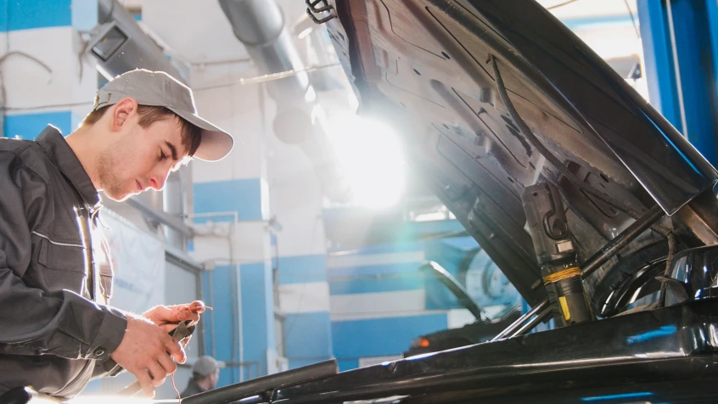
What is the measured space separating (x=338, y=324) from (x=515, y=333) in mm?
9609

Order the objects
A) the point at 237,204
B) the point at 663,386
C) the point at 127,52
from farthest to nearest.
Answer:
1. the point at 237,204
2. the point at 127,52
3. the point at 663,386

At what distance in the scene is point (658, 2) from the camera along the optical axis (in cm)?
373

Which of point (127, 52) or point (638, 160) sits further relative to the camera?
point (127, 52)

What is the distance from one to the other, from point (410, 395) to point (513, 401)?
150mm

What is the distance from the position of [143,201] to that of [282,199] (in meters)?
4.83

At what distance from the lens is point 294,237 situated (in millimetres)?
11710

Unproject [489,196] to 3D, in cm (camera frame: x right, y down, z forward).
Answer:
(43, -2, 232)

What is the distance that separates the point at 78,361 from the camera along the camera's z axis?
1650 millimetres

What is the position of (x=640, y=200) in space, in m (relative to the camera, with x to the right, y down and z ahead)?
(0.55, 0.00, 1.37)

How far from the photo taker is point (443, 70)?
1.66 metres

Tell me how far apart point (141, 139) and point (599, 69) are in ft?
3.87

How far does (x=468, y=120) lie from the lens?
1.90m

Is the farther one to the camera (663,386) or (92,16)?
(92,16)

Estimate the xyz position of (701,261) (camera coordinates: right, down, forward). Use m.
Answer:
(0.51, 0.09, 1.05)

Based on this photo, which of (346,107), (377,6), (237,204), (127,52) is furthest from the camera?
(346,107)

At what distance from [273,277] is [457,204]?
8.79m

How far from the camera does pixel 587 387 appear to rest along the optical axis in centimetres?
101

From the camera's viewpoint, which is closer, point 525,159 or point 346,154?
point 525,159

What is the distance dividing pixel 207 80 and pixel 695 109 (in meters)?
5.86

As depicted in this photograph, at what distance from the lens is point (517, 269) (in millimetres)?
2525

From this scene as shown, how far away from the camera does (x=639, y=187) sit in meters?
1.33

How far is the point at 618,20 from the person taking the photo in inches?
344
